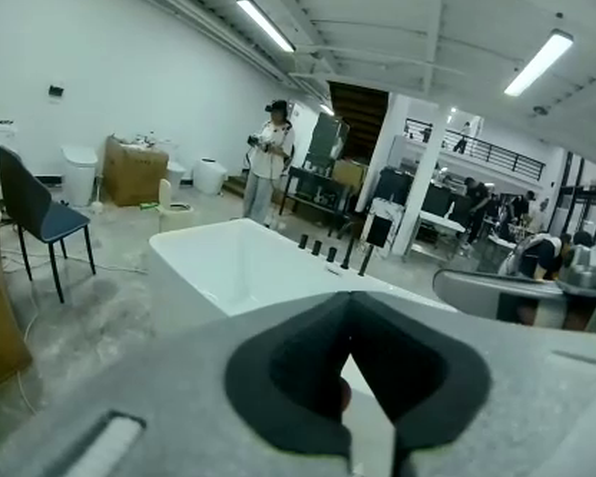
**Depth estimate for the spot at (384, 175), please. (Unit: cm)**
349.4 cm

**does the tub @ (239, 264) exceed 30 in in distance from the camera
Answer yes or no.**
Yes

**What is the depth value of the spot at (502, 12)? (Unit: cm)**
64.6 cm

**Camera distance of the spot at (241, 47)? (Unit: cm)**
268.3 cm

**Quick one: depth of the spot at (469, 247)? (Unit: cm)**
328.5 cm

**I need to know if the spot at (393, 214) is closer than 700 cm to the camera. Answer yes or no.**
Yes

